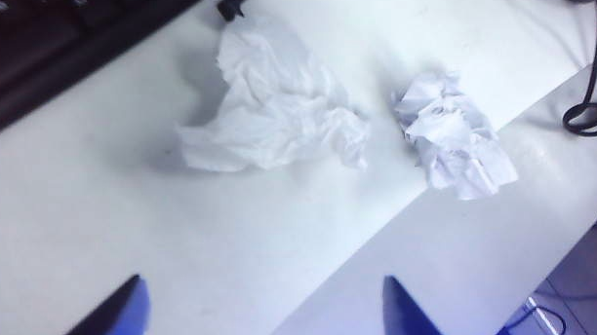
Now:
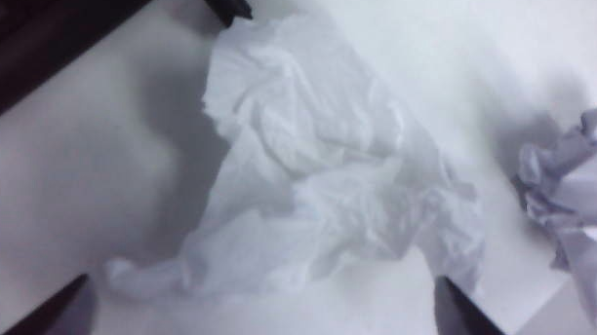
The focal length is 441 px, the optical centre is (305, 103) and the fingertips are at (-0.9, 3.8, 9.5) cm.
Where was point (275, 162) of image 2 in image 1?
[255, 99]
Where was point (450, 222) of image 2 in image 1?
[348, 125]
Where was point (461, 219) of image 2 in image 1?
[354, 124]
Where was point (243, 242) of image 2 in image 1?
[238, 121]
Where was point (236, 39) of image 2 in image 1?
[235, 28]
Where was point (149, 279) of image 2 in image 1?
[191, 133]
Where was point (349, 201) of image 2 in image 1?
[294, 112]
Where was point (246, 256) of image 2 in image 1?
[239, 129]
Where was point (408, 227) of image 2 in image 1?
[326, 128]
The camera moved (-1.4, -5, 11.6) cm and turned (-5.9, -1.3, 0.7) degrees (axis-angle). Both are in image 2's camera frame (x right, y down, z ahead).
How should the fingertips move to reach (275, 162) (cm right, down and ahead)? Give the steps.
In image 1: (255, 99)
Lens distortion: small
Corrected for the turn = (255, 99) rotated by (5.9, 1.3, -0.7) degrees = (265, 54)
Disparity in y = 54 - 162 = -108 px
Pixels from centre = 54 - 103 = -49 px
Depth = (focal length * move down - pixels from centre * move ahead) / disparity = (441 * (-5) - (-49) * 11.6) / (-108) = (-2205 - (-568.4)) / (-108) = -1636.6 / (-108) = 15.2 cm
Right of the camera = (x - centre x) * depth / focal length = (275 - 305) * 15.2 / 441 = -1.0 cm
Down from the camera = (y - centre y) * depth / focal length = (162 - 103) * 15.2 / 441 = 2.0 cm
Offset = (right, down, depth) - fingertips = (-1.0, 2.0, 15.2) - (-0.9, 3.8, 9.5) = (-0.1, -1.8, 5.7) cm
Between the fingers? no
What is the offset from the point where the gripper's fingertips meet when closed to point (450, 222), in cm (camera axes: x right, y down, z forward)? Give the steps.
In image 1: (348, 125)
Lens distortion: small
Corrected for the turn = (348, 125) rotated by (5.9, 1.3, -0.7) degrees = (358, 79)
Disparity in y = 79 - 222 = -143 px
Pixels from centre = 79 - 103 = -24 px
Depth = (focal length * move down - pixels from centre * move ahead) / disparity = (441 * (-5) - (-24) * 11.6) / (-143) = (-2205 - (-278.4)) / (-143) = -1926.6 / (-143) = 13.5 cm
Right of the camera = (x - centre x) * depth / focal length = (450 - 305) * 13.5 / 441 = 4.4 cm
Down from the camera = (y - centre y) * depth / focal length = (222 - 103) * 13.5 / 441 = 3.6 cm
Offset = (right, down, depth) - fingertips = (4.4, 3.6, 13.5) - (-0.9, 3.8, 9.5) = (5.3, -0.2, 4.0) cm
Between the fingers? no
